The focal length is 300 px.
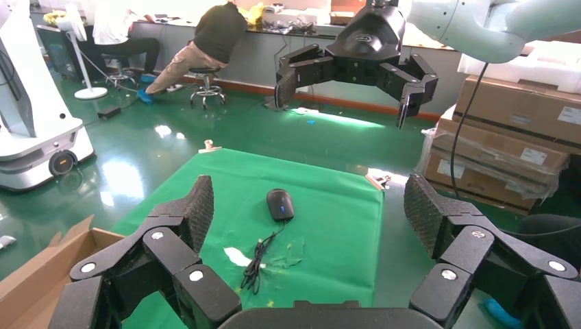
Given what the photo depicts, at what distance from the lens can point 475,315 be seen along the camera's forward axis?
1.08 meters

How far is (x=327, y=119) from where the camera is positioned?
2.95 metres

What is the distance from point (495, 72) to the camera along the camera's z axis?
5.543 feet

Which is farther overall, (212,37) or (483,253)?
(212,37)

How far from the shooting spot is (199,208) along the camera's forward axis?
0.13 m

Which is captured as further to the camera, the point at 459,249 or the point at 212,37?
the point at 212,37

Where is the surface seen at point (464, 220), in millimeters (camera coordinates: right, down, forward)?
(66, 20, 113)

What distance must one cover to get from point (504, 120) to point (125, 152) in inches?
101.82

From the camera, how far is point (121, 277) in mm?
93

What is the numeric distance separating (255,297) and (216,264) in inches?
4.33

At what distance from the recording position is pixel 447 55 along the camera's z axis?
2606mm

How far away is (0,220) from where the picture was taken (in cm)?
168.0

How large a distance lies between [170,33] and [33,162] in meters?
2.10

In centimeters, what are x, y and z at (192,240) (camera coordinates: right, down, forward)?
(-4.1, 3.0, 12.3)

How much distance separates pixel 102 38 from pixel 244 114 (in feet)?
5.78

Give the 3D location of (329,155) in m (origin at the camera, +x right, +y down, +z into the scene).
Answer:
(0.304, -0.098, 2.392)

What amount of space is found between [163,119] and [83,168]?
35.16 inches

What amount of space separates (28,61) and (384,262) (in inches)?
87.11

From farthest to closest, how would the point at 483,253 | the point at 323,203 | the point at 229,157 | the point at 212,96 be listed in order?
the point at 212,96, the point at 229,157, the point at 323,203, the point at 483,253

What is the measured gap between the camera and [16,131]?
71.51 inches

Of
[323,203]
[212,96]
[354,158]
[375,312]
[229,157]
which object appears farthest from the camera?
[212,96]

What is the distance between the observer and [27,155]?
72.30 inches
